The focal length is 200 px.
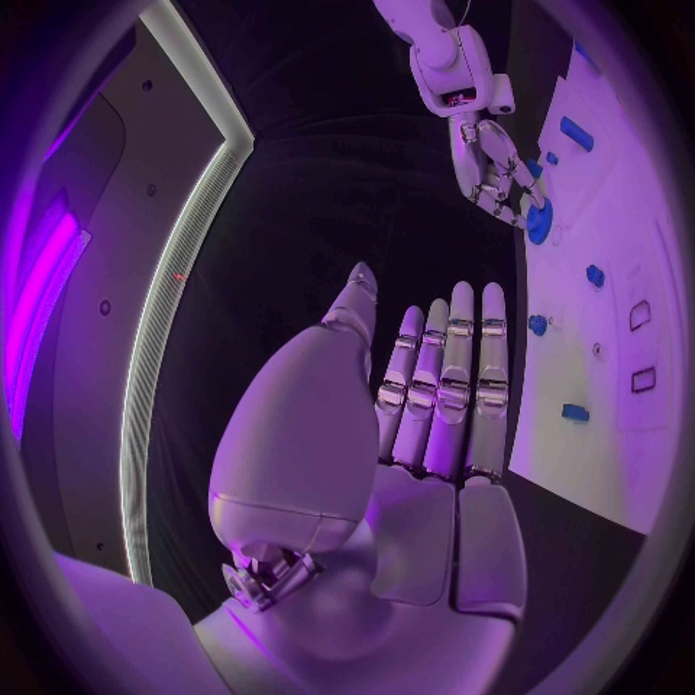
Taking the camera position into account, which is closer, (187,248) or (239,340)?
(239,340)

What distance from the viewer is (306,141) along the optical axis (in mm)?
930

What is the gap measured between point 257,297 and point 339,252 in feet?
1.152

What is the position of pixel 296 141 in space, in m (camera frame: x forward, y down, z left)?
(0.965, -1.043, 0.351)

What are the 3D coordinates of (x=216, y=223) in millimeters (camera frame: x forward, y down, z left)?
(985, -624, 851)

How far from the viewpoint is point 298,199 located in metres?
0.793

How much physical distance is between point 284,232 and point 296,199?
16.4 cm

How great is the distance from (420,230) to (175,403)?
4.062 ft

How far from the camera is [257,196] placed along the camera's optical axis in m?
0.913

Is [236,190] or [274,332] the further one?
[236,190]

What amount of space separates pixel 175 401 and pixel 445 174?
147.7 cm

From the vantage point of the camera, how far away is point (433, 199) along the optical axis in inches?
24.22

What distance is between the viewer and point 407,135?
2.392ft

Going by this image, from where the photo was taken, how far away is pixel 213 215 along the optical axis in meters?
1.032

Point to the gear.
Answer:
(539,220)

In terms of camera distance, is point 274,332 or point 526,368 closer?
point 526,368

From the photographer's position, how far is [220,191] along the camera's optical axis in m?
1.042

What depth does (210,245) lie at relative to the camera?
3.079ft
